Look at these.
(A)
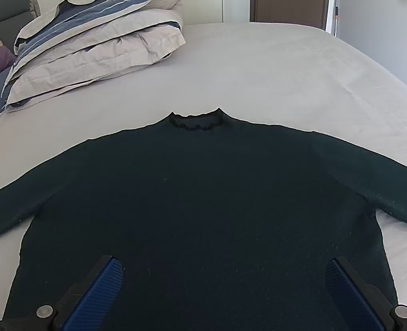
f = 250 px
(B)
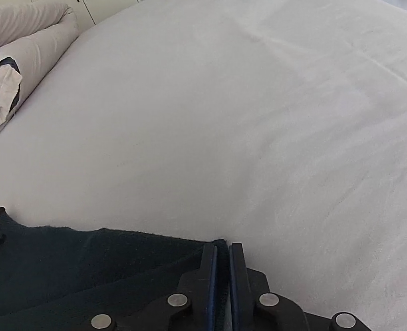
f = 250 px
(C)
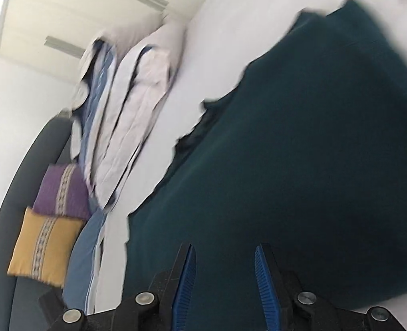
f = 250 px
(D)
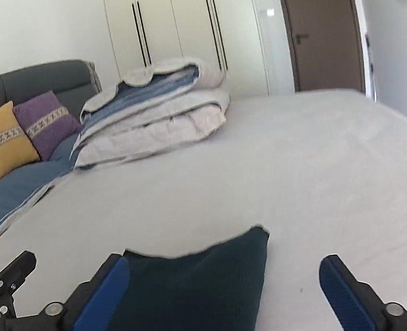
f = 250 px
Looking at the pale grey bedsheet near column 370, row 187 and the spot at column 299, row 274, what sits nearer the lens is the spot at column 299, row 274.
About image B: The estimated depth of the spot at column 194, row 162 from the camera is 17.6 centimeters.
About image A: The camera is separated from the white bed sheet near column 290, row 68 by 75.6 centimeters.
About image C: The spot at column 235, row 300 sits 17.2 centimeters from the camera.
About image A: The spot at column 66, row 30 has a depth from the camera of 70.9 centimeters.
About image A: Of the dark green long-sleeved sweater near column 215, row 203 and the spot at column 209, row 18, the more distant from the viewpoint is the spot at column 209, row 18.
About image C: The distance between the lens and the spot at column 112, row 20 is 198.6 centimeters.
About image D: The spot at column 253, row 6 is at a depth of 208.6 centimeters.
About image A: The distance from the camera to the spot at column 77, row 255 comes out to 29.9 centimeters.
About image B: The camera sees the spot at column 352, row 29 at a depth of 23.7 centimeters.
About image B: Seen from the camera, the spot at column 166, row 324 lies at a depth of 6.0 centimeters.
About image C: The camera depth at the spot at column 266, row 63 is 23.2 centimeters.
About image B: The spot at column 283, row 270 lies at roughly 10.9 centimeters from the camera.
